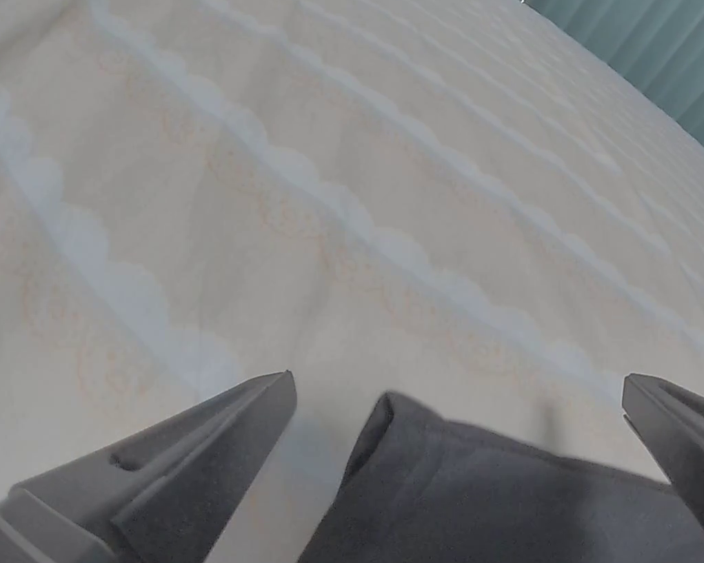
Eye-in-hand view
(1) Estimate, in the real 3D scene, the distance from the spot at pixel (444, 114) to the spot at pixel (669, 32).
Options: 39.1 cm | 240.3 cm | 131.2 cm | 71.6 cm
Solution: 131.2 cm
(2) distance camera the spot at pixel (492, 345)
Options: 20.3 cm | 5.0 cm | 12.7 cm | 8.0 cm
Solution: 12.7 cm
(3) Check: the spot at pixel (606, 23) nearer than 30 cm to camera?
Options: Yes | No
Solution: No
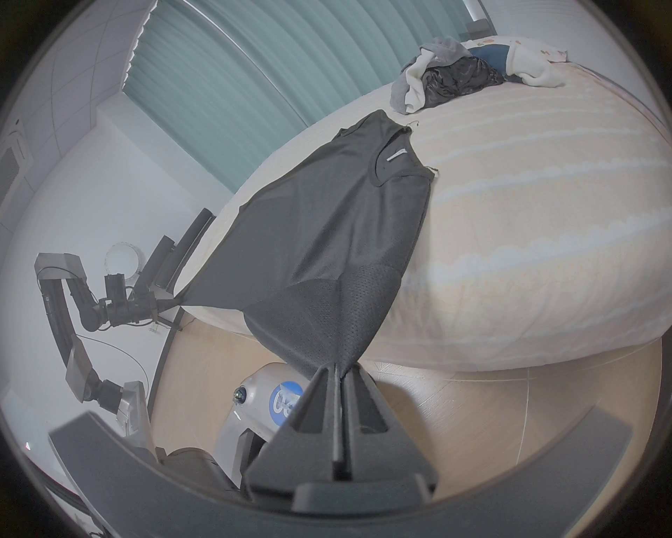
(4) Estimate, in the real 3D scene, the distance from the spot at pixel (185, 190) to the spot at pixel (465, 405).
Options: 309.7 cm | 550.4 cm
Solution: 309.7 cm
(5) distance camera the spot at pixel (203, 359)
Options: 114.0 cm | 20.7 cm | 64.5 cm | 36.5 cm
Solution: 114.0 cm
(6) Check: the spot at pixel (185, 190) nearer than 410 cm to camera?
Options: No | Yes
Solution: Yes
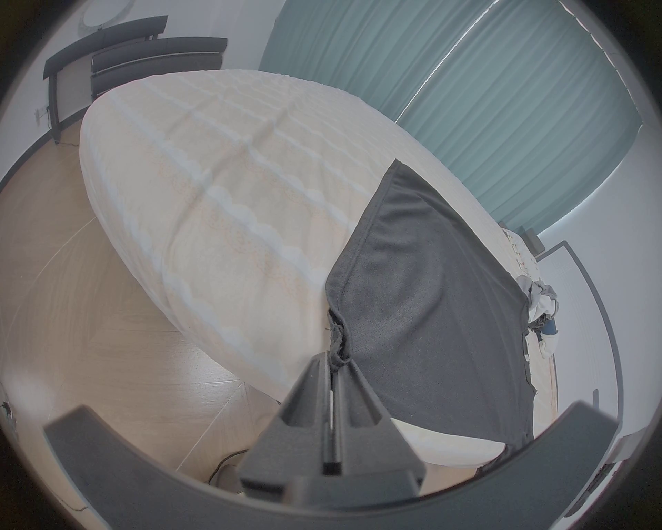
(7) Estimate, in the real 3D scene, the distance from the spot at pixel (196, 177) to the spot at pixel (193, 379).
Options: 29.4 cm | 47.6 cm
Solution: 47.6 cm
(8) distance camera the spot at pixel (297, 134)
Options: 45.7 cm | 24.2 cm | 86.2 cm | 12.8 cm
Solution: 24.2 cm
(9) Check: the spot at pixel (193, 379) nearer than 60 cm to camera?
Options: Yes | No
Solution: Yes
